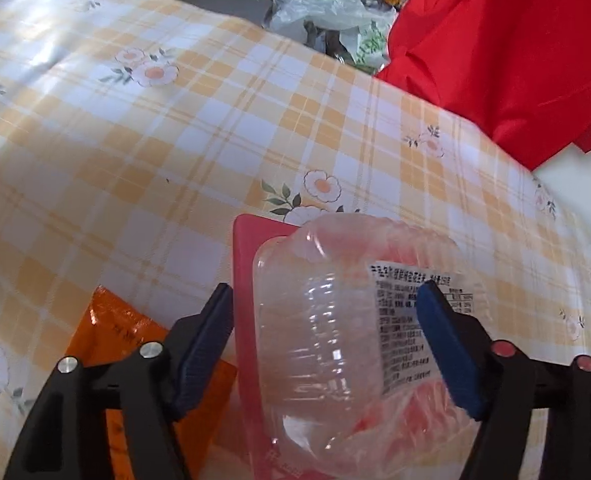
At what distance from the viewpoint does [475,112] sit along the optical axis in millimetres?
290

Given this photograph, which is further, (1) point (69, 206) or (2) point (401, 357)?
(1) point (69, 206)

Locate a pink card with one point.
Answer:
(245, 270)

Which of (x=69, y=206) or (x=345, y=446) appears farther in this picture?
(x=69, y=206)

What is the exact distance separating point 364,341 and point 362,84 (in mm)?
264

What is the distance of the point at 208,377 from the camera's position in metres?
0.085

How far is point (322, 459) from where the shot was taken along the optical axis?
0.315 feet

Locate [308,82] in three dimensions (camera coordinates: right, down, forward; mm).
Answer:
(9, -139, 252)

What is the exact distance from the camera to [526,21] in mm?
174

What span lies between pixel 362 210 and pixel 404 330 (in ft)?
0.357

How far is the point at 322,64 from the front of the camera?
0.275 m

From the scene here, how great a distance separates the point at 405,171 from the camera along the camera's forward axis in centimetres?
24.1

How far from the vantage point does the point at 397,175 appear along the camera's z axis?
0.235 metres

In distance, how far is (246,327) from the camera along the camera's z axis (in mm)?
125

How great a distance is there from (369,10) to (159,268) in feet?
3.054

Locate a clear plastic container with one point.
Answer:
(342, 340)

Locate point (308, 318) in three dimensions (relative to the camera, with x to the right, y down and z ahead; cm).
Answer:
(0.4, 2.8, 10.9)

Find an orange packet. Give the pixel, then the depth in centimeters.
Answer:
(124, 329), 11.8 centimeters

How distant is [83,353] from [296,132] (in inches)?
7.67

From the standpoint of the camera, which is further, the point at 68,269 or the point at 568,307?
the point at 568,307
